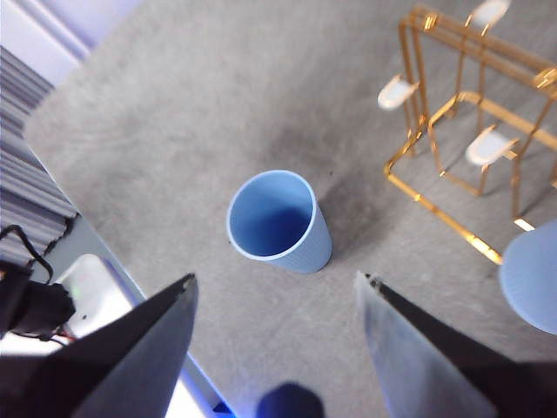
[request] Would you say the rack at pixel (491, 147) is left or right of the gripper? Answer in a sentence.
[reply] For alignment with the rack at pixel (491, 147), the direction of travel is right.
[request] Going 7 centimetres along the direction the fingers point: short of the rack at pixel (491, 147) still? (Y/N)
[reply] Y
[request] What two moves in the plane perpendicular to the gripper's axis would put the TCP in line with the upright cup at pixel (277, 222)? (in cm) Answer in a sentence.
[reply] To line the gripper up with the upright cup at pixel (277, 222) in its own frame, it should move 0.8 centimetres left and 9.3 centimetres down.
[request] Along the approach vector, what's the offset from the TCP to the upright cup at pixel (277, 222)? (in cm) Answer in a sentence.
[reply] In the gripper's forward direction, the gap from the tips to the upright cup at pixel (277, 222) measures 26.7 centimetres.
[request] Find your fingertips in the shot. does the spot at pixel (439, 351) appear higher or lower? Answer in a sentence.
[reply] The spot at pixel (439, 351) is lower in the shot.
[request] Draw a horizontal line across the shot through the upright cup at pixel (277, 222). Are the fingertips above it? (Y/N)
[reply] N.
